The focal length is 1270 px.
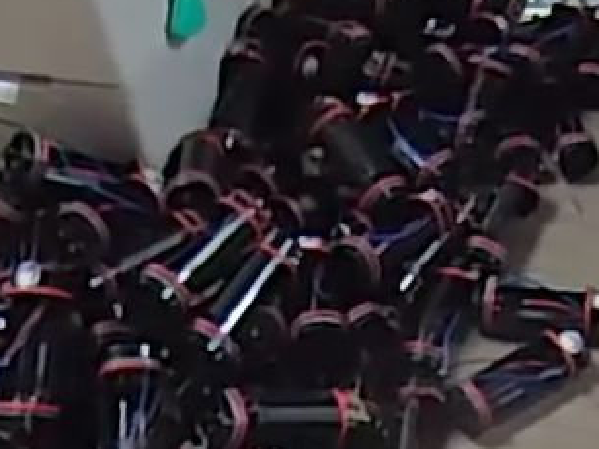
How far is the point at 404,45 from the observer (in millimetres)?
491

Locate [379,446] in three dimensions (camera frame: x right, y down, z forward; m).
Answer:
(0.025, 0.069, 0.399)

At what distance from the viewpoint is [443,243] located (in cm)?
44.7

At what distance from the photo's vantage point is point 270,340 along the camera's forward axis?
1.297 feet

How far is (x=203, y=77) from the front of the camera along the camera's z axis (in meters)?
0.485

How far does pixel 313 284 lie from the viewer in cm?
41.1

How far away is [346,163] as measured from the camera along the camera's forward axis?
0.462 m

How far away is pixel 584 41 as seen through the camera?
51.0 cm

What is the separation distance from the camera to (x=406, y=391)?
1.334 feet

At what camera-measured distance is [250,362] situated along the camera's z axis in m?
0.389

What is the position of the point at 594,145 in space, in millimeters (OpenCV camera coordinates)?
(114, -31, 480)

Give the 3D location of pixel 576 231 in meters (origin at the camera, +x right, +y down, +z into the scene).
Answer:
(0.102, 0.003, 0.462)

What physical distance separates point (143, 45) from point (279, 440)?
138 mm
